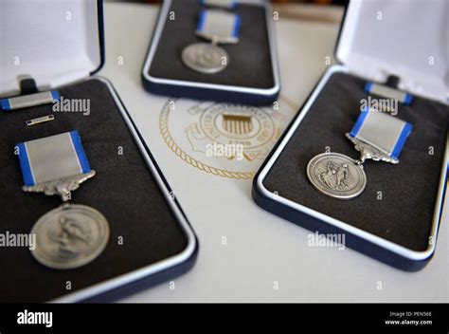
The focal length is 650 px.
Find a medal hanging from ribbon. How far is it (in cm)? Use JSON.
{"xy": [67, 219], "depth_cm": 31.7}
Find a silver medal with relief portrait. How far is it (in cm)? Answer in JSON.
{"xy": [336, 176], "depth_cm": 35.0}
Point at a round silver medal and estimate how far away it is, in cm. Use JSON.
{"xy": [70, 236], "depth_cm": 31.3}
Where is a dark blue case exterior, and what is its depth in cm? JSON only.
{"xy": [331, 229], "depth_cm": 33.0}
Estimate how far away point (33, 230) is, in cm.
31.4
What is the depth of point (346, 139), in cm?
37.5
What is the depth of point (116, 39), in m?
0.44
